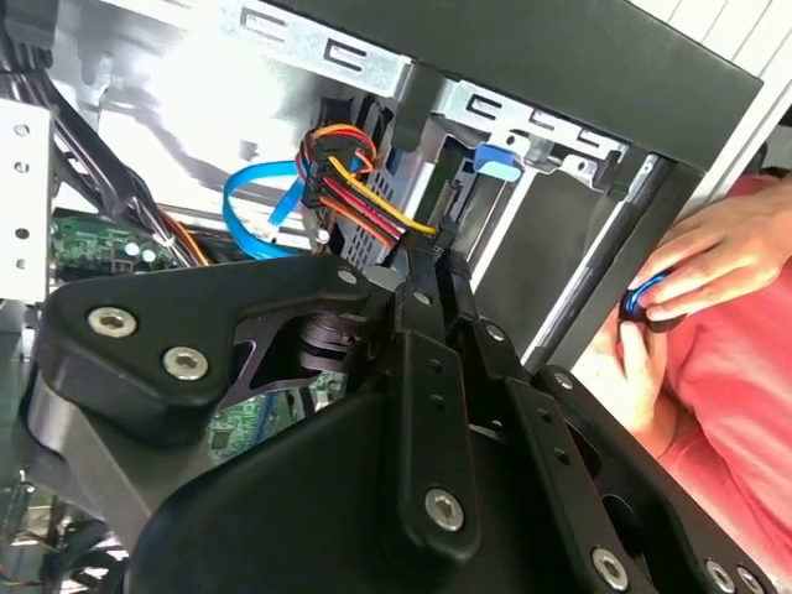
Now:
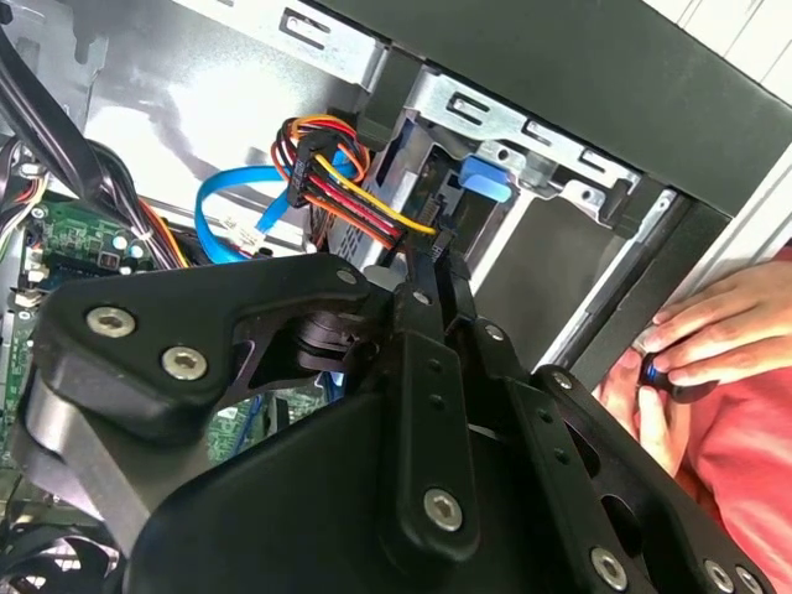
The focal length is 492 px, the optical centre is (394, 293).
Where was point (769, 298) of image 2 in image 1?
[732, 233]
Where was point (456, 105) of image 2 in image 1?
[473, 105]
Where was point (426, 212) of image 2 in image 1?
[443, 196]
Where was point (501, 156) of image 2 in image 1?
[509, 141]
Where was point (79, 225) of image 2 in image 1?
[89, 237]
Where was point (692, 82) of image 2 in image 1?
[669, 63]
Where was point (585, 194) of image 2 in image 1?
[581, 166]
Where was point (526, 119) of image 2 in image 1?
[533, 110]
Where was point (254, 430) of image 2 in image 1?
[277, 408]
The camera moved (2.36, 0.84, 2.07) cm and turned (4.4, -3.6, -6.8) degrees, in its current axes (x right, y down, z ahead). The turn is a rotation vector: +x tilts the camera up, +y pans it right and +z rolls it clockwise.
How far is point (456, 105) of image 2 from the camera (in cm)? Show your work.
Same point in image 1: (473, 105)
Lens distortion: small
With the camera's turn undone = (473, 105) rotated by (-4.4, 3.6, 6.8) degrees = (522, 157)
Disparity in x = 522 - 456 = 66 px
Pixels from centre = 522 - 394 = 128 px
Depth = (focal length * move right - pixels from centre * move ahead) / disparity = (492 * 2.36 - 128 * 2.07) / 66 = (1161.12 - 264.96) / 66 = 896.16 / 66 = 13.6 cm
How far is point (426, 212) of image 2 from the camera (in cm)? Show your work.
Same point in image 1: (443, 196)
Lens distortion: small
With the camera's turn undone = (443, 196) rotated by (-4.4, 3.6, 6.8) degrees = (483, 242)
Disparity in x = 483 - 426 = 57 px
Pixels from centre = 483 - 394 = 89 px
Depth = (focal length * move right - pixels from centre * move ahead) / disparity = (492 * 2.36 - 89 * 2.07) / 57 = (1161.12 - 184.23) / 57 = 976.89 / 57 = 17.1 cm
